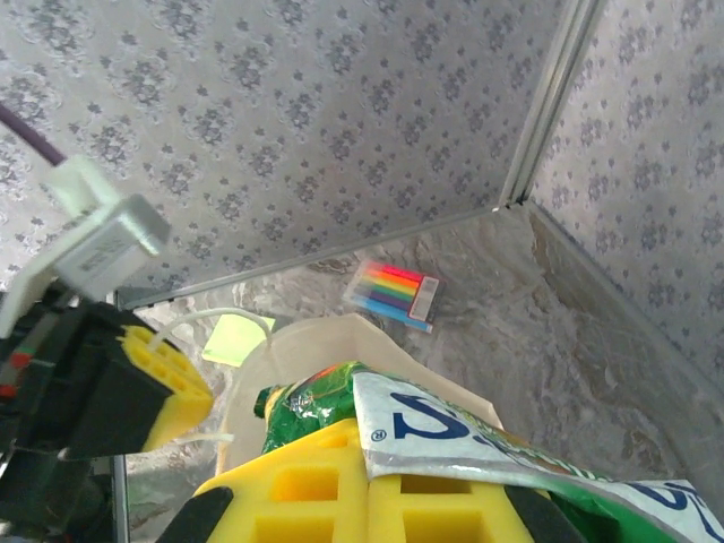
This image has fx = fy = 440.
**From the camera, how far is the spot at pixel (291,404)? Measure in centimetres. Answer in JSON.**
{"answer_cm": 10.7}

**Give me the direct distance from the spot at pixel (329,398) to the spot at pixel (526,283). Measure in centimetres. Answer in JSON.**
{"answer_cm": 64.4}

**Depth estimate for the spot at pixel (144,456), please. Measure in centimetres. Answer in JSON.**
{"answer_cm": 50.1}

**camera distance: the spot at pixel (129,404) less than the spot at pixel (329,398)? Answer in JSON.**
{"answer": false}

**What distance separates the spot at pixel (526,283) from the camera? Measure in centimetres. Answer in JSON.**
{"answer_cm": 68.7}

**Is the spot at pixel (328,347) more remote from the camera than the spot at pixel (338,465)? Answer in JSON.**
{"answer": true}

